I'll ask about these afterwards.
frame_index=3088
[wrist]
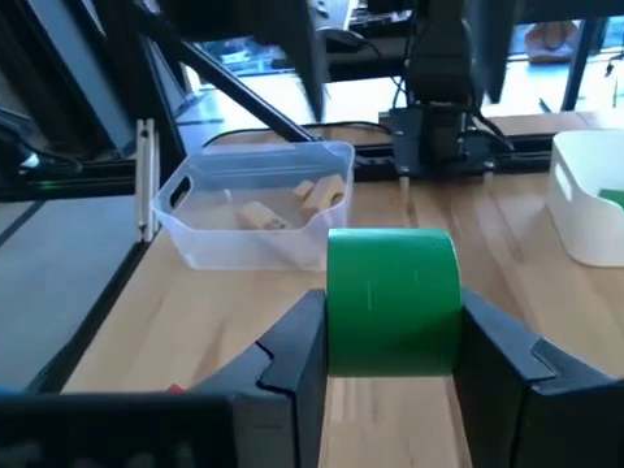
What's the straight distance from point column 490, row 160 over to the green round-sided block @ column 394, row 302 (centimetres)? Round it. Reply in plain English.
A string stretched from point column 490, row 160 to the green round-sided block @ column 394, row 302 would measure 49 cm.

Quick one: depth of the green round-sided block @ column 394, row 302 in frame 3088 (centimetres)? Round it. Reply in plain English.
The green round-sided block @ column 394, row 302 in frame 3088 has a depth from the camera of 9 cm.

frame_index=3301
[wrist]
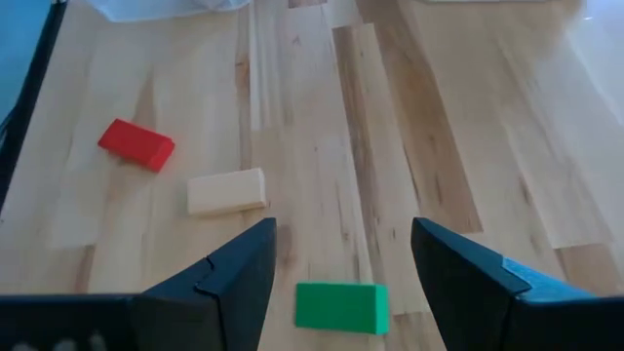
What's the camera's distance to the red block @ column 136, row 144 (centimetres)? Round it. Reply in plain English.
In camera coordinates, the red block @ column 136, row 144 has a depth of 28 cm.

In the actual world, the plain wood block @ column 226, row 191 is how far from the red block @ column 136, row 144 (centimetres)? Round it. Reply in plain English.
Going straight from the plain wood block @ column 226, row 191 to the red block @ column 136, row 144 covers 10 cm.

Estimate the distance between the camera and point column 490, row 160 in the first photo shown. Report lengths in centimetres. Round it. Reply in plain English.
The photo places point column 490, row 160 in the first photo shown at a depth of 52 cm.

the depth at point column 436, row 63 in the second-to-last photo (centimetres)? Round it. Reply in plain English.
Point column 436, row 63 in the second-to-last photo is at a depth of 46 cm.

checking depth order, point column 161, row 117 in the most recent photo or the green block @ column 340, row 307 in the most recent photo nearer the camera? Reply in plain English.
Measured from the camera, the closer of point column 161, row 117 in the most recent photo and the green block @ column 340, row 307 in the most recent photo is the green block @ column 340, row 307 in the most recent photo.

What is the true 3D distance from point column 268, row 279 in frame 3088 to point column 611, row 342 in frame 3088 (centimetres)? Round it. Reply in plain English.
The 3D distance between point column 268, row 279 in frame 3088 and point column 611, row 342 in frame 3088 comes to 32 cm.

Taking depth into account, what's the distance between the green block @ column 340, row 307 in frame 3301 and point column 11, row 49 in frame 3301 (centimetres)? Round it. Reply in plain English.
Going straight from the green block @ column 340, row 307 in frame 3301 to point column 11, row 49 in frame 3301 covers 46 cm.

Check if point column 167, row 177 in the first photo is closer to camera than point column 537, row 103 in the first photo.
yes

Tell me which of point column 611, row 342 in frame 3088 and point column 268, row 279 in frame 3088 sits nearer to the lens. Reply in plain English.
Depth-wise, of point column 611, row 342 in frame 3088 and point column 268, row 279 in frame 3088, the nearer is point column 611, row 342 in frame 3088.

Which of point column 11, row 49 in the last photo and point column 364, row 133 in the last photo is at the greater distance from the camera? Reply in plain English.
Of point column 11, row 49 in the last photo and point column 364, row 133 in the last photo, the one sitting further away is point column 11, row 49 in the last photo.

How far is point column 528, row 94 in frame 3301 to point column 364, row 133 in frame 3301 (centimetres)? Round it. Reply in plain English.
The estimated distance from point column 364, row 133 in frame 3301 to point column 528, row 94 in frame 3301 is 15 cm.

